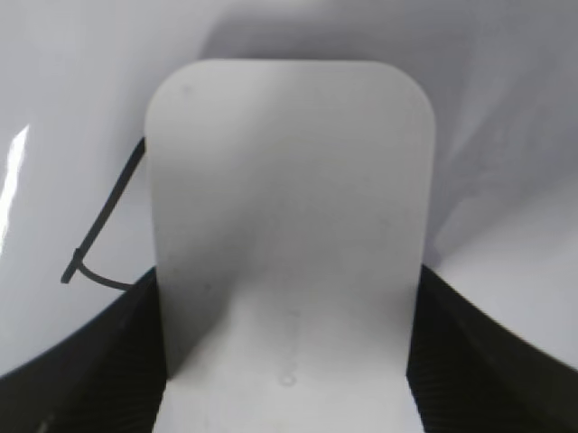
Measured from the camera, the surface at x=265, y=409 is eleven centimetres away.
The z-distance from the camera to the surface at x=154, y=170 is ten centimetres.
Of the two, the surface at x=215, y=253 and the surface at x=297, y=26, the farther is the surface at x=297, y=26.
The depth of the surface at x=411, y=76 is thirteen centimetres.
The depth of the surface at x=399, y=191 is ten centimetres.
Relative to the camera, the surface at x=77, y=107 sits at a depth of fourteen centimetres.
